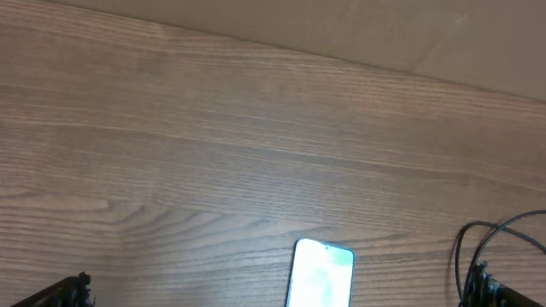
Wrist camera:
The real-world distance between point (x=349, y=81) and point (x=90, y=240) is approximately 40.5 cm.
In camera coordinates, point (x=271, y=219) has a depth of 44.6 cm.
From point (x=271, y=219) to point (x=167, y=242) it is 12.6 cm.
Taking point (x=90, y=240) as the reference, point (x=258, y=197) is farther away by 6.2 cm.
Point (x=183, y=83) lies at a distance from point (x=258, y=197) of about 18.1 cm.
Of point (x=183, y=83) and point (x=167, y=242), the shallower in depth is point (x=167, y=242).
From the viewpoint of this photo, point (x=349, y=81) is 54.9 cm away.
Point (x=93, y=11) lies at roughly 49.0 cm from the camera.
